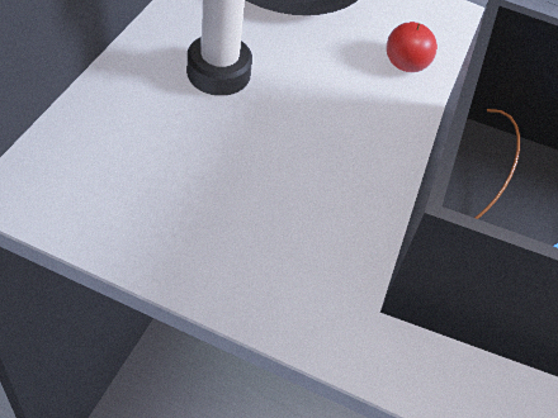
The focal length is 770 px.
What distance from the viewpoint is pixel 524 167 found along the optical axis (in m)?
0.862

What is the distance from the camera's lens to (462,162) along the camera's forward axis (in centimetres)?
85.6

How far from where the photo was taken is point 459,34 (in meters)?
0.988

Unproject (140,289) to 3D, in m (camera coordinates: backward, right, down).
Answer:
(-0.730, -0.126, 0.074)

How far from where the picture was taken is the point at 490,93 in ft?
2.805

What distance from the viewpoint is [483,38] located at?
73.0 centimetres

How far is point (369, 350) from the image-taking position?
716 mm

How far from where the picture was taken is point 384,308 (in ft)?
2.399

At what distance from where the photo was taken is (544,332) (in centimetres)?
67.0

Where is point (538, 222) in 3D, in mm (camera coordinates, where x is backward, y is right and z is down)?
(-819, 283, 15)

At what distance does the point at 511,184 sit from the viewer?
84.6 cm
